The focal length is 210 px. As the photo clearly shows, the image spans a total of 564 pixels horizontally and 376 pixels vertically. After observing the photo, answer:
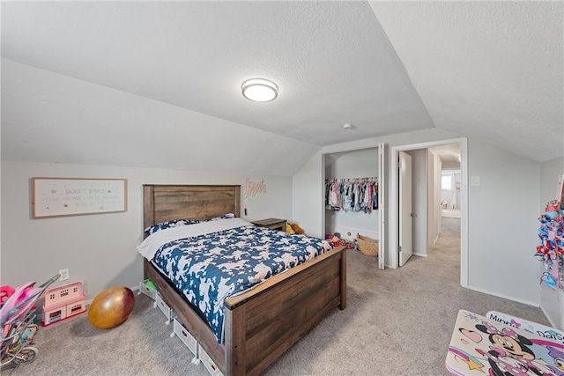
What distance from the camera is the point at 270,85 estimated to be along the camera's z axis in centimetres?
174

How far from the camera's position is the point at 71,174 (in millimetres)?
2301

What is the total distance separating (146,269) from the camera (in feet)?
8.97

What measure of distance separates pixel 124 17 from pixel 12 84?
4.33ft

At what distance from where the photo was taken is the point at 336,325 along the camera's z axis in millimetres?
2068

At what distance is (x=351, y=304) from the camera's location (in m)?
2.43

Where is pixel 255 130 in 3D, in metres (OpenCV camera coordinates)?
(-0.39, -0.84, 3.12)

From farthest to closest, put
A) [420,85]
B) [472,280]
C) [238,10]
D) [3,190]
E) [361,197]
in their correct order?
[361,197], [472,280], [3,190], [420,85], [238,10]

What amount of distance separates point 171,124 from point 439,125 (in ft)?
10.8

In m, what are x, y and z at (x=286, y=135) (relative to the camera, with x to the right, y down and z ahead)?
(0.08, -0.86, 3.46)

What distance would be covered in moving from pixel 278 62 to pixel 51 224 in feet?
9.05

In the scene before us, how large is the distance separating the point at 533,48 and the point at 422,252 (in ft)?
13.5

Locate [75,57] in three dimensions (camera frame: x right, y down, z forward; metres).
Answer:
(-1.36, -0.86, 1.41)

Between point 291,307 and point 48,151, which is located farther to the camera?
point 48,151

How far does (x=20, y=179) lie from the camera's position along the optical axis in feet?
6.71

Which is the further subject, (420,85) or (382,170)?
(382,170)

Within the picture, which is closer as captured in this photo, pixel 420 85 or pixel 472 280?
pixel 420 85

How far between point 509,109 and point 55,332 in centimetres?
397

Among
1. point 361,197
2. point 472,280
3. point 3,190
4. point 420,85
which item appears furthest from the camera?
point 361,197

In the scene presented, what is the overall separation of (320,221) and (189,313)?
10.5 feet

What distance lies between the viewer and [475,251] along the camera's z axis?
2742 millimetres

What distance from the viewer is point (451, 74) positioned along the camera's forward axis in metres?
1.22

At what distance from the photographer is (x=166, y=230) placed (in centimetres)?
265
